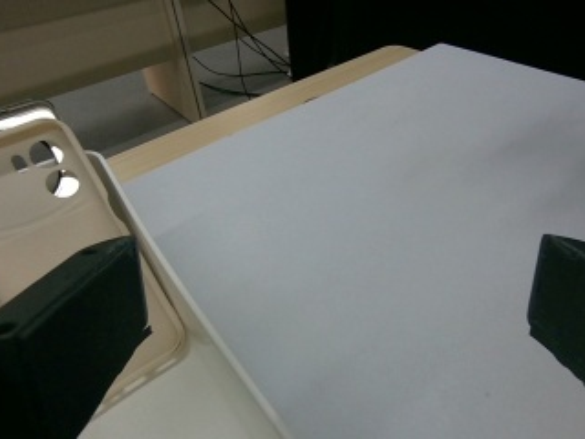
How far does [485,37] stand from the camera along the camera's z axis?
1.11 metres

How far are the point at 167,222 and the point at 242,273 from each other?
0.318 ft

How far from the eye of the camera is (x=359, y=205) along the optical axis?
35.3 centimetres

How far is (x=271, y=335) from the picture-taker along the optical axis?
260mm

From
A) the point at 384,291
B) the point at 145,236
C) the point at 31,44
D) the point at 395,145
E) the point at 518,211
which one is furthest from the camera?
the point at 31,44

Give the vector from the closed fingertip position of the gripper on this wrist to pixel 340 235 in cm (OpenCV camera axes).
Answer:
(2.6, 0.6, 21.4)

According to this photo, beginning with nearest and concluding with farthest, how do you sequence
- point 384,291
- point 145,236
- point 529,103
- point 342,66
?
point 145,236, point 384,291, point 529,103, point 342,66

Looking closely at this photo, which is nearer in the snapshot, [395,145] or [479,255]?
[479,255]

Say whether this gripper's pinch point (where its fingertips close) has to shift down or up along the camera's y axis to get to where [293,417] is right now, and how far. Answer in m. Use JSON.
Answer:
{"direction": "down", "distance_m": 0.104}

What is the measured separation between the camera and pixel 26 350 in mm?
57

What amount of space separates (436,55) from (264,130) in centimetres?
31.9

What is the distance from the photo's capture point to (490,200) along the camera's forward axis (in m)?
0.35

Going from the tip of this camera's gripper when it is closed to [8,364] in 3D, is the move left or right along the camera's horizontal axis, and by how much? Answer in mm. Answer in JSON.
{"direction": "left", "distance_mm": 54}

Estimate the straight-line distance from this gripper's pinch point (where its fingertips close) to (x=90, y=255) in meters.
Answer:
0.06

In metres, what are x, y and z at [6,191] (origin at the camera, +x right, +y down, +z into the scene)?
(-0.171, -0.017, 0.240)

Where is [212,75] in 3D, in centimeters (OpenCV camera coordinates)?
(-44.8, -81.3, 224.9)

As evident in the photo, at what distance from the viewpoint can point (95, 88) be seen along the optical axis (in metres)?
2.30

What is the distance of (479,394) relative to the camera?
0.723ft

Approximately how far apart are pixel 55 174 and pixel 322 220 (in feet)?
0.66

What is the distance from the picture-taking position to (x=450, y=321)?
258mm

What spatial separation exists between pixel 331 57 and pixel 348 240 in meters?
1.43

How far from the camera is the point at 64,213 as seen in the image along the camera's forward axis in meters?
0.25

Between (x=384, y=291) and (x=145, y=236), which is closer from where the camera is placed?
(x=145, y=236)

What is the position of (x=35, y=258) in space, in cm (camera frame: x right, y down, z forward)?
(-15.1, 2.3, 23.6)

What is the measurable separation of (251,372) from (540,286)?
19.5 centimetres

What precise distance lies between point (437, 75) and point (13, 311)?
0.58m

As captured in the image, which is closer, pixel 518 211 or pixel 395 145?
pixel 518 211
